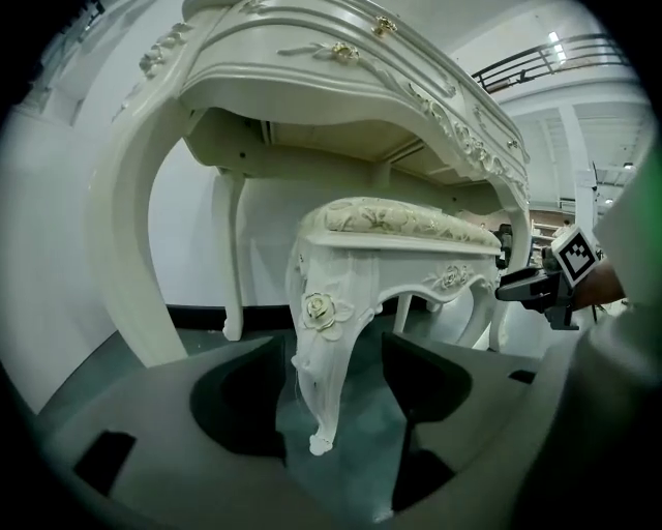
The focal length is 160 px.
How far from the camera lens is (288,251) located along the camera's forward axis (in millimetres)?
526

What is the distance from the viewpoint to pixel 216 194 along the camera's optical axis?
0.343m

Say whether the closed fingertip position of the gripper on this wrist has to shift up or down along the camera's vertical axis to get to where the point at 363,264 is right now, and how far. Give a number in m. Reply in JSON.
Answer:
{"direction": "up", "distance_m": 0.052}

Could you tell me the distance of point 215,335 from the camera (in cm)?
47.0

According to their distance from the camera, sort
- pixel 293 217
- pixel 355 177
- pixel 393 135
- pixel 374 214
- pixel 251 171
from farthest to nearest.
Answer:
pixel 293 217 > pixel 355 177 > pixel 251 171 > pixel 393 135 > pixel 374 214

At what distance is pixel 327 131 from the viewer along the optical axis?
29.5 centimetres

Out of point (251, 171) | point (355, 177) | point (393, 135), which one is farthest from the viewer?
point (355, 177)

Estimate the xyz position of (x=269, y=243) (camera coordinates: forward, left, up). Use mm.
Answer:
(501, 215, 65)

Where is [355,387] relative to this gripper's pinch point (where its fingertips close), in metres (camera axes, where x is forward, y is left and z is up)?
(0.275, -0.056, -0.312)

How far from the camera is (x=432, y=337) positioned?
1.920 ft

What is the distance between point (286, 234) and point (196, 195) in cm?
33.9

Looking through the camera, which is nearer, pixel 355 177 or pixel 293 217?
pixel 355 177

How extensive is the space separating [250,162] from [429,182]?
0.633 meters

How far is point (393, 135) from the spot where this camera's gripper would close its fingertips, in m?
0.392

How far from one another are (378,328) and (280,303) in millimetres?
408

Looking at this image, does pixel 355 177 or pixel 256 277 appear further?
pixel 256 277

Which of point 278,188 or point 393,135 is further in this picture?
point 278,188

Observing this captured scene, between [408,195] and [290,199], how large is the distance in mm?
435

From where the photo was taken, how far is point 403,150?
32.6 cm

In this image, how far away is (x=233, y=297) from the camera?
0.424 metres

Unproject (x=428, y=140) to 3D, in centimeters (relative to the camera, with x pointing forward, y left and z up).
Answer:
(16.7, -13.5, 17.5)

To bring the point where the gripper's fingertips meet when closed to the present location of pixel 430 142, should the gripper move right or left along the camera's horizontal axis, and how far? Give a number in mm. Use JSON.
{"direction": "right", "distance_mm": 131}

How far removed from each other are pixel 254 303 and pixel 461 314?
3.415ft

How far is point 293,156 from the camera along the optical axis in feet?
1.235

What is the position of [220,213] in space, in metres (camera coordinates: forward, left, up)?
(0.362, 0.306, 0.134)

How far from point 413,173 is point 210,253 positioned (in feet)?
2.492

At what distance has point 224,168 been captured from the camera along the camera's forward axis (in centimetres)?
30.8
